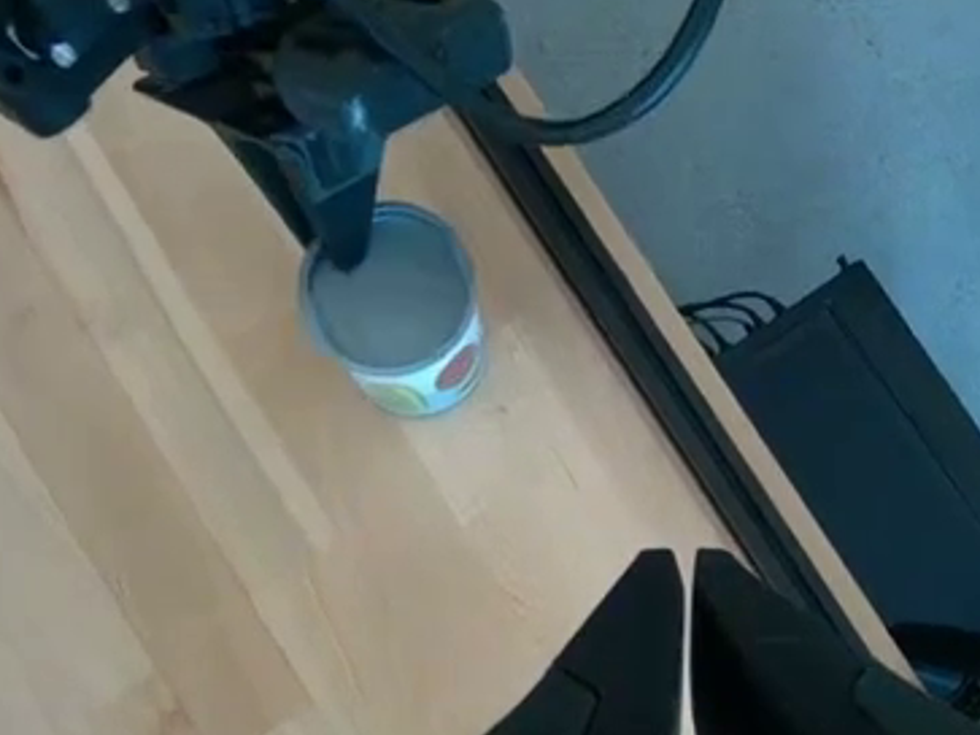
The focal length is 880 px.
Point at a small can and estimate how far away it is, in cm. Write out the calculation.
Pixel: (390, 309)
Edge pixels: (341, 362), (471, 265)
Size in the image = √((471 − 341)² + (362 − 265)²) = 162 px
Actual size ≈ 5.9 cm
Depth = focal length × actual size ÷ size in the image = 880 × 5.9 ÷ 162 = 32.0 cm
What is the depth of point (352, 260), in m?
0.317
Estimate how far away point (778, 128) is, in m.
1.353
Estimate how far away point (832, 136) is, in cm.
136.3
